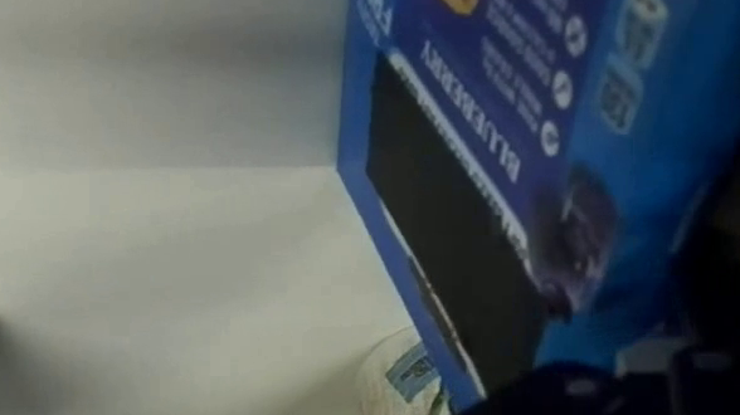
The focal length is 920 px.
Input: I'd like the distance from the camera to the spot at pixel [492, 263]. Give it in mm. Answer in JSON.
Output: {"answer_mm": 186}
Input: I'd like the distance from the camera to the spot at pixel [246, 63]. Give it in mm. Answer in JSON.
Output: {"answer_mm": 282}
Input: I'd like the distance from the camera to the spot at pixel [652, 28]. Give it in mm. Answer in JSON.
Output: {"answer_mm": 124}
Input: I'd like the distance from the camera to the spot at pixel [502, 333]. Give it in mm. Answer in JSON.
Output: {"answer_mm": 184}
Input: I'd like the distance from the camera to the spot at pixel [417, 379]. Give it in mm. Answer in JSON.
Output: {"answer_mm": 372}
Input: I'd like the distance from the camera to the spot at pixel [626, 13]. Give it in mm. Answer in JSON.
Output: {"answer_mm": 129}
